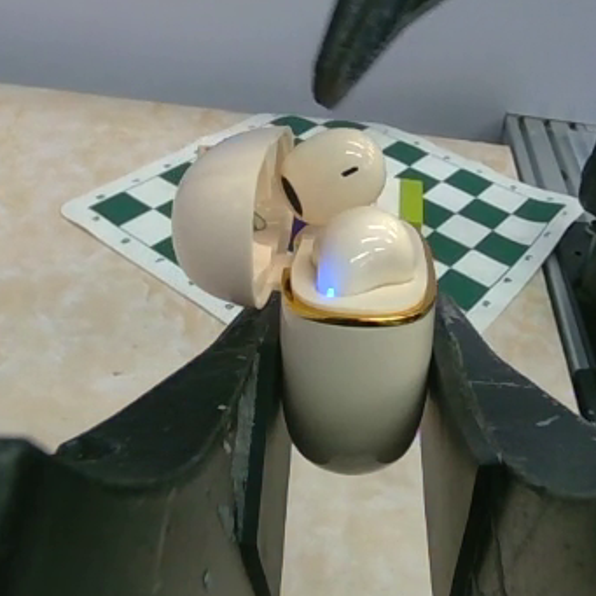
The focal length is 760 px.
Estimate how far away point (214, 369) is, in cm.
10.0
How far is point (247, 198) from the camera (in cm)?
11.7
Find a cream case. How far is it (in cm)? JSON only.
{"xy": [353, 331], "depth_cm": 10.0}
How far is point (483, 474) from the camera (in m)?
0.066
